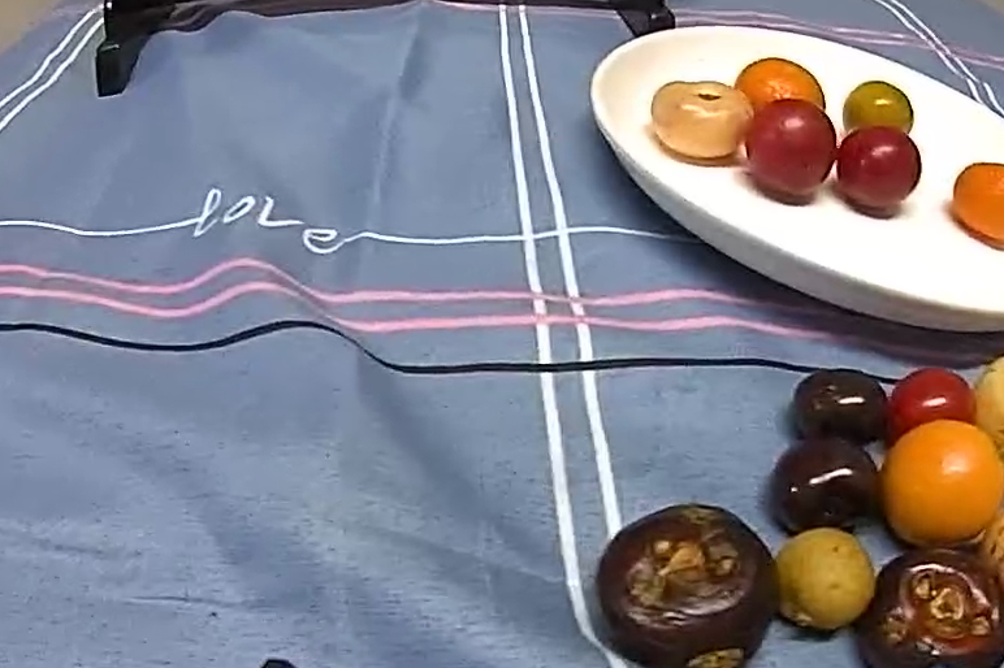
With the least rotation, the arm should get the dark brown fruit at pixel (x=688, y=595) off the edge of the image. Should the camera yaw right or left? left
Pushing it toward the image centre, which direction does the dark brown fruit at pixel (x=688, y=595) go: right or left? left
